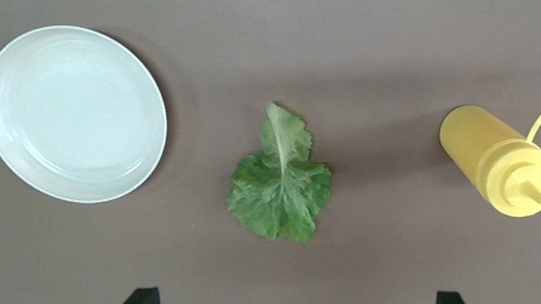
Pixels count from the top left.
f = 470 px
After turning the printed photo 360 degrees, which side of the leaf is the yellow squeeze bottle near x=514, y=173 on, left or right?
right

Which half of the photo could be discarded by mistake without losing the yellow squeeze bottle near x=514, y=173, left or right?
left

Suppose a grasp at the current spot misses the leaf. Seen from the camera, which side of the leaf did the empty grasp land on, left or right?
right

